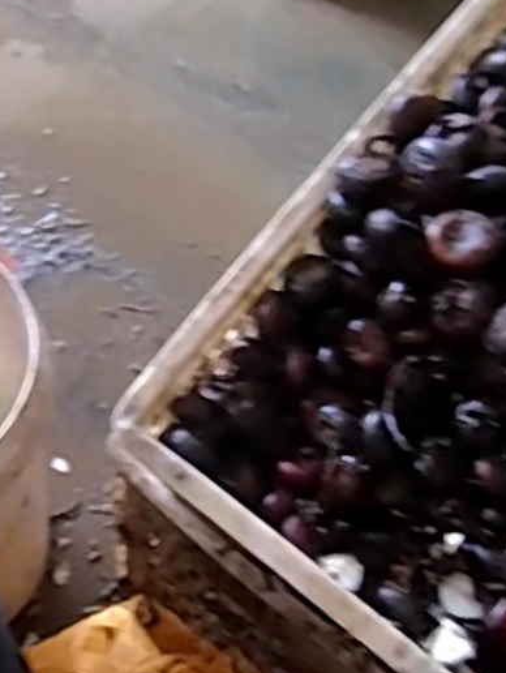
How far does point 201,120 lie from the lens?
1571 mm

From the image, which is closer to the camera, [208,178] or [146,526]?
[146,526]

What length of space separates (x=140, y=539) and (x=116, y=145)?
820mm

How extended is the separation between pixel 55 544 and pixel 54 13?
1.10 metres

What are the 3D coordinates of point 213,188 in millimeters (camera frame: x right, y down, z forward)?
(-67, -251, 1501)

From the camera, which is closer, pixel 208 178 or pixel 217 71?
pixel 208 178

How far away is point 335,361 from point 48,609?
1.719ft

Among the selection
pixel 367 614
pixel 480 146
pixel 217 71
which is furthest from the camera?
pixel 217 71

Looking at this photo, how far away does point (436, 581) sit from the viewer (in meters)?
0.58

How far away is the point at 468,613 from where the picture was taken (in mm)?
566

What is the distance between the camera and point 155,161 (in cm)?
148.8

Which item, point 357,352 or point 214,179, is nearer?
point 357,352

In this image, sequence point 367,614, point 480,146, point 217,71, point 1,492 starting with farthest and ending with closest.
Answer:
point 217,71 > point 1,492 > point 480,146 > point 367,614

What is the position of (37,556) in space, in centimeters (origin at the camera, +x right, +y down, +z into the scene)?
(-22.2, 22.6, 91.5)

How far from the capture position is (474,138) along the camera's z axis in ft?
2.10

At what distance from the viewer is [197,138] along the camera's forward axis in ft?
5.06

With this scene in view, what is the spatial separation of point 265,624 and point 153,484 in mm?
167

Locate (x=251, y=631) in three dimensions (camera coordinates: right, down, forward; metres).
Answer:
(-0.002, 0.271, 0.820)

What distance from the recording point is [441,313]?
0.59 m

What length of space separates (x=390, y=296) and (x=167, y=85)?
112.0 centimetres

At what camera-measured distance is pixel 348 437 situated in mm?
595

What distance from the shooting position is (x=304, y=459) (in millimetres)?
604

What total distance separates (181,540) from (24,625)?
26.5 cm
